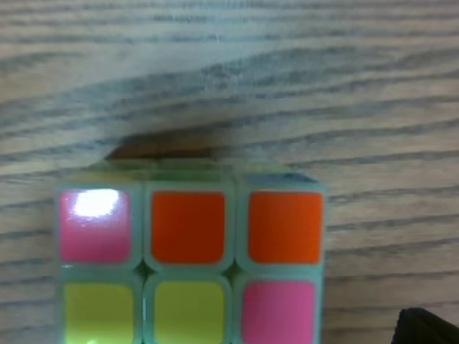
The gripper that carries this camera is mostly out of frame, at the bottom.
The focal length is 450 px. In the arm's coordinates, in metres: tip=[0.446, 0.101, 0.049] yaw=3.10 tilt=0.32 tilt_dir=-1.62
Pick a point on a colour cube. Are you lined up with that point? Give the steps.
Colour cube: pixel (190, 233)
Where the gripper would land: (171, 334)
Error right in the image ≈ 0.003 m
Error up in the image ≈ 0.022 m
Image right, in the arm's axes = (cos(yaw), sin(yaw)) = (cos(3.10), sin(3.10)) = (-0.999, 0.042)
Image up, in the arm's axes = (-sin(yaw), cos(yaw)) = (-0.042, -0.999)
Move = error right × image right + error up × image up = 0.003 × (-0.999, 0.042) + 0.022 × (-0.042, -0.999) = (-0.004, -0.022) m
Goal = tip + move = (0.446, 0.101) + (-0.004, -0.022) = (0.442, 0.079) m
Length of the move = √((-0.004)² + (-0.022)²) = 0.022 m
Lined up (within 0.02 m)? 0.022 ≥ 0.02, so no
